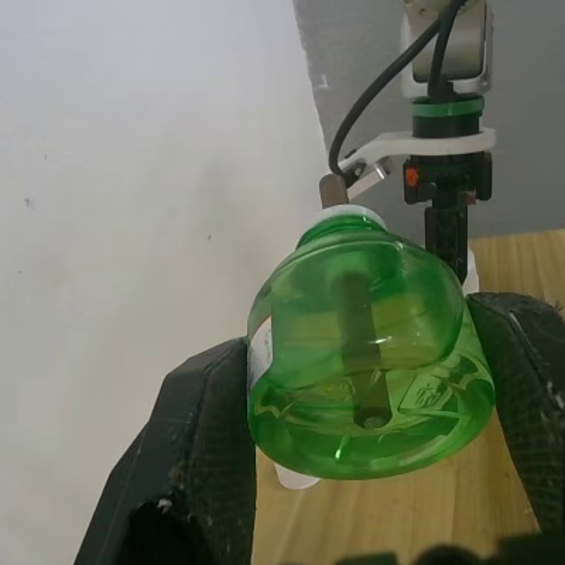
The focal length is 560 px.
**Question:** The translucent green bottle near column 372, row 387, length end to end, in cm? Leave out the unit.
**Answer:** 5.7

**Question:** Jaw opening for the translucent green bottle near column 372, row 387, in cm? Leave out the unit.
**Answer:** 4.0

**Question:** So how far away from us is the translucent green bottle near column 372, row 387 in this picture, in cm? Leave out the unit.
**Answer:** 9.4

